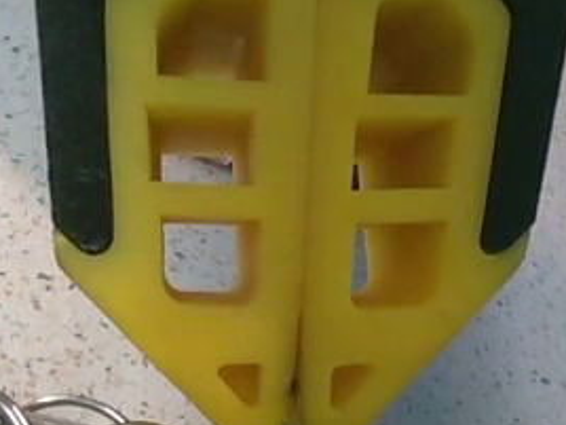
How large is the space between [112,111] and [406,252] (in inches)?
1.43

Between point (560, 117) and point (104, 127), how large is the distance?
0.452 metres

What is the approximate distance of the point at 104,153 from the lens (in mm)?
82

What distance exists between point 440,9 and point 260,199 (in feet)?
0.086

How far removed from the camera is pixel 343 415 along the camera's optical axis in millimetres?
94

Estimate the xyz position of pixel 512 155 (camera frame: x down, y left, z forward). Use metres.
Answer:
(-0.006, -0.024, 0.087)

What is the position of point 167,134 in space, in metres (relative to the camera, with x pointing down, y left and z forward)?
(-0.008, 0.012, 0.086)

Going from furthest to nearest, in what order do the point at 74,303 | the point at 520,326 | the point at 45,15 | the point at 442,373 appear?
the point at 520,326 > the point at 442,373 > the point at 74,303 > the point at 45,15

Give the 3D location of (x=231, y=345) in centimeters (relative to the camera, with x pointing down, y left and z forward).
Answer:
(1.4, 0.6, 9.0)

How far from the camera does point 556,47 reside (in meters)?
0.084

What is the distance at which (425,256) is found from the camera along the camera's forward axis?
0.303ft

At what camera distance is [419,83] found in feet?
0.300

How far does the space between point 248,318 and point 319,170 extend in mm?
18

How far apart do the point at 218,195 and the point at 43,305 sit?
0.749 ft

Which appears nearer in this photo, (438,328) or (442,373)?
(438,328)

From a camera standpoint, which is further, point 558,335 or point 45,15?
point 558,335

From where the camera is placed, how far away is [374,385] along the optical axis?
0.094m

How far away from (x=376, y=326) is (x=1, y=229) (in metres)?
0.241

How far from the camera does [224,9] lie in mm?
83

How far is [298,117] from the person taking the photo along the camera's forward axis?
3.24 inches

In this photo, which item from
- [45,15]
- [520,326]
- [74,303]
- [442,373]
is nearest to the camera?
[45,15]

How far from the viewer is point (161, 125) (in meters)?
0.084

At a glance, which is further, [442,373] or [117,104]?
[442,373]
